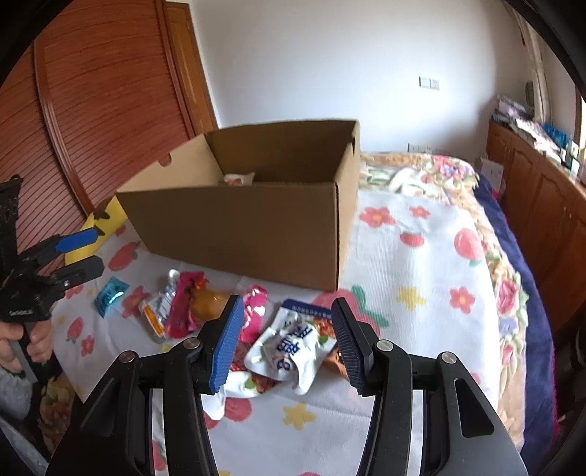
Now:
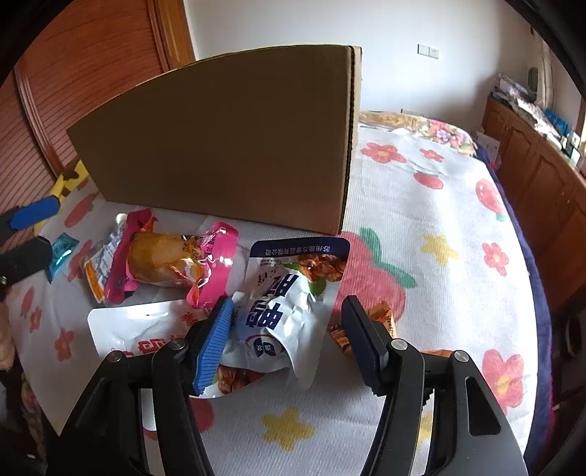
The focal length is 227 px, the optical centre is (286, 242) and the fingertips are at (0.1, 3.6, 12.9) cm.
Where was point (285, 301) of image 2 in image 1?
[302, 342]
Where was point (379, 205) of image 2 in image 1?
[368, 266]
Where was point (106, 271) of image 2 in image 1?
[165, 314]
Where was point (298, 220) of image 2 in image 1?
[306, 281]
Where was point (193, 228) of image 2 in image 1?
[232, 285]
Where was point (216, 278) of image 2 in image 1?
[253, 322]
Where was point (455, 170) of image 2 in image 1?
[437, 225]
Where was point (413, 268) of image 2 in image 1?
[387, 313]
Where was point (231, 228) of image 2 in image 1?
[262, 289]
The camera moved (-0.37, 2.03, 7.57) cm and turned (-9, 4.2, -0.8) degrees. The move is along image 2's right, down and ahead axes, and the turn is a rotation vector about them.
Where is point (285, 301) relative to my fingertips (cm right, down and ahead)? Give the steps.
In image 1: (302, 342)
Lens distortion: small
Without the rotation = (302, 342) rotated by (9, -4.2, 0.8) degrees = (284, 302)
Shift in x = 284 − 285 = -1 px, too small to triangulate
Estimated depth ≈ 10.8 cm
Right of the camera = (x − centre x) × depth ÷ focal length = (285 − 286) × 10.8 ÷ 227 = 0.0 cm
Down from the camera = (y − centre y) × depth ÷ focal length = (301 − 242) × 10.8 ÷ 227 = 2.8 cm
Offset = (right, down, depth) − fingertips = (0.0, 2.8, 10.8) − (0.1, 3.6, 12.9) = (-0.1, -0.8, -2.1) cm
Would the fingertips close on that exact spot? maybe
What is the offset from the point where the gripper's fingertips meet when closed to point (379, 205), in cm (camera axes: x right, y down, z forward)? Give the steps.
In image 1: (368, 266)
Lens distortion: small
Without the rotation = (368, 266) rotated by (9, -4.2, 0.8) degrees = (349, 231)
Shift in x = 349 − 379 = -30 px
Pixels from centre = 349 − 286 = 63 px
Depth = (focal length × move right − pixels from centre × move ahead) ÷ shift = (227 × (-0.37) − 63 × 7.57) ÷ (-30) = (-83.99 − 476.91) ÷ (-30) = -560.9 ÷ (-30) = 18.7 cm
Right of the camera ≈ 8.2 cm
Down from the camera ≈ -3.3 cm
Offset = (right, down, depth) − fingertips = (8.2, -3.3, 18.7) − (0.1, 3.6, 12.9) = (8.1, -6.9, 5.8) cm
Would the fingertips close on that exact spot? no
